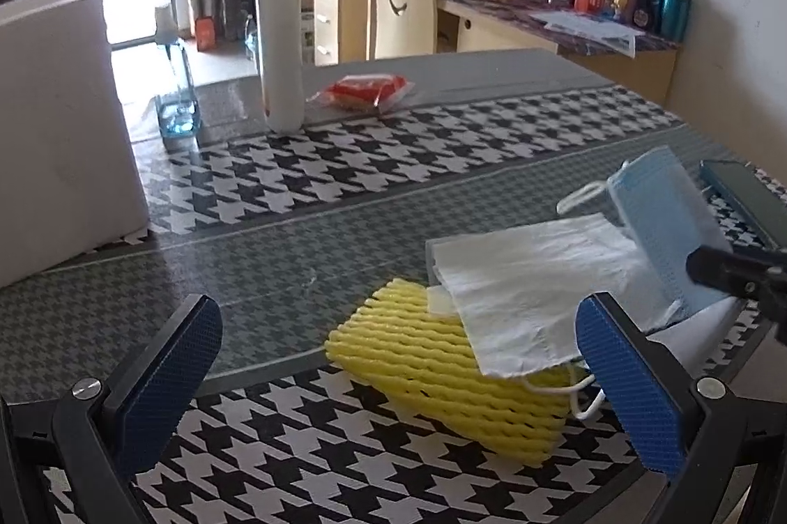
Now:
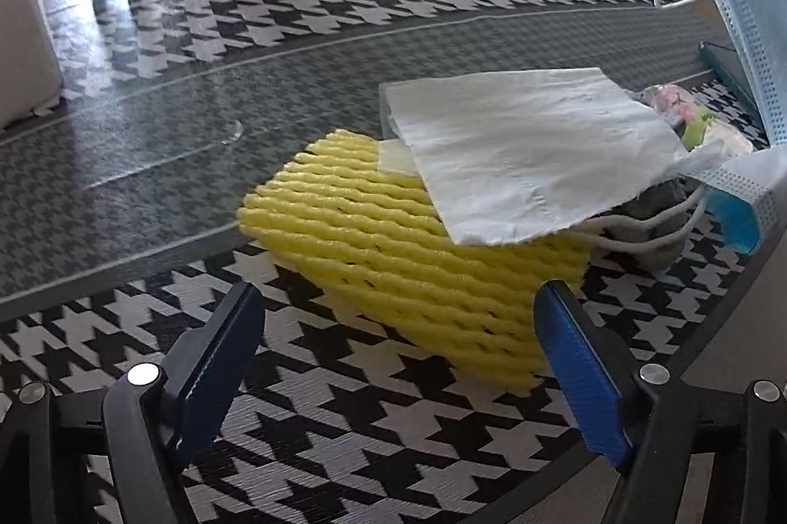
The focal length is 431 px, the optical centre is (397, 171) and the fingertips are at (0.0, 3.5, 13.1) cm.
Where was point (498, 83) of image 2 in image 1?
[518, 237]
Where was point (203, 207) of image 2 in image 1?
[290, 336]
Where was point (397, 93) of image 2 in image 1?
[440, 249]
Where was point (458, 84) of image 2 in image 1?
[486, 240]
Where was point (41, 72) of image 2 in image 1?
[133, 208]
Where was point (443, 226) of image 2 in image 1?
[474, 355]
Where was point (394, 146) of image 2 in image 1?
[438, 292]
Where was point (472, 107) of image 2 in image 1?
[497, 258]
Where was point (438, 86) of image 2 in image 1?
[471, 241]
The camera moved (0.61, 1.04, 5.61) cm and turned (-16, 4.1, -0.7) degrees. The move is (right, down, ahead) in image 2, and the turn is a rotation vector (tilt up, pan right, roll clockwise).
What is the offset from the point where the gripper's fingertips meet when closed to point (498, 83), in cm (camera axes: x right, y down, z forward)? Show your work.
In image 1: (518, 237)
Lens distortion: too large to triangulate
Depth ≈ 18.5 cm
Right of the camera ≈ 4.5 cm
Down from the camera ≈ -3.9 cm
From the fingertips = (right, down, depth) - fingertips = (4.5, -3.9, 18.5) - (0.0, 3.5, 13.1) = (4.5, -7.4, 5.4) cm
Between the fingers? no
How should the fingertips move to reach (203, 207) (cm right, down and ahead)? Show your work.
In image 1: (290, 336)
Lens distortion: too large to triangulate
Depth ≈ 15.7 cm
Right of the camera ≈ -7.7 cm
Down from the camera ≈ 1.4 cm
From the fingertips = (right, down, depth) - fingertips = (-7.7, 1.4, 15.7) - (0.0, 3.5, 13.1) = (-7.7, -2.1, 2.6) cm
Between the fingers? no
